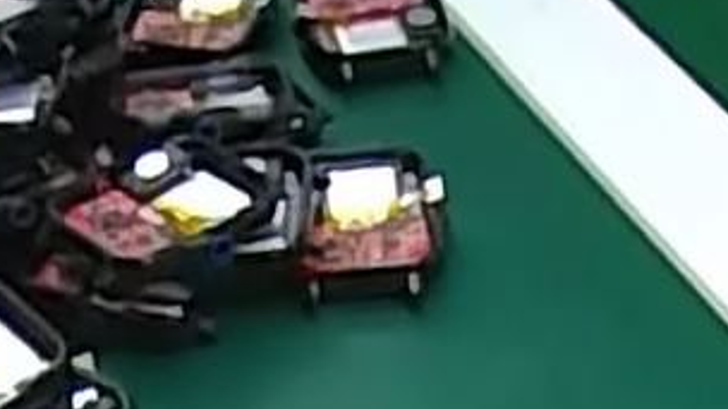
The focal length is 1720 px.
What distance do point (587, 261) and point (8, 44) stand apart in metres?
0.141

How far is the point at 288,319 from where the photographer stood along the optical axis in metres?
0.384

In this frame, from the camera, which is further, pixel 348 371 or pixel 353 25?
pixel 353 25

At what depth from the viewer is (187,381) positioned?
0.376m

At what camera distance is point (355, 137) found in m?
0.423

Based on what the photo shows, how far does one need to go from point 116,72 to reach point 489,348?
0.400ft

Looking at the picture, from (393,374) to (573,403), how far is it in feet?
0.139

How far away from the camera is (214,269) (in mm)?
373

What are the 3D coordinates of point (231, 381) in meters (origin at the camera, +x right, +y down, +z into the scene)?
(-0.029, 0.039, 0.377)

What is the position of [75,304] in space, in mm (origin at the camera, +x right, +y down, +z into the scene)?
(-62, 22, 371)

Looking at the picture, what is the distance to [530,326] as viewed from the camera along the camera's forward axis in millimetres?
369

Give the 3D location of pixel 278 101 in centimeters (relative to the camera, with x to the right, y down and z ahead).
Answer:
(-2.0, -2.4, 40.8)

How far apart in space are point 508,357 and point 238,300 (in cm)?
6.2

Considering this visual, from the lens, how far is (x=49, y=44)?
0.402 metres

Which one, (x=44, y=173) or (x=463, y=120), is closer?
(x=44, y=173)

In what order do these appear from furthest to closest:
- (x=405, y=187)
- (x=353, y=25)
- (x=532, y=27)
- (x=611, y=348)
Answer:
1. (x=532, y=27)
2. (x=353, y=25)
3. (x=405, y=187)
4. (x=611, y=348)

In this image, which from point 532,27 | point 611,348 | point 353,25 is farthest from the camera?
point 532,27

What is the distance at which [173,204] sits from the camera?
1.238 feet

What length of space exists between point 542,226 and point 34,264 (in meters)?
0.115

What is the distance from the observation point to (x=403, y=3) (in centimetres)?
45.9

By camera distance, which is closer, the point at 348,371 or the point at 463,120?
the point at 348,371

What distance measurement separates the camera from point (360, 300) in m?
0.387

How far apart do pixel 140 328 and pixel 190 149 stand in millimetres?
42
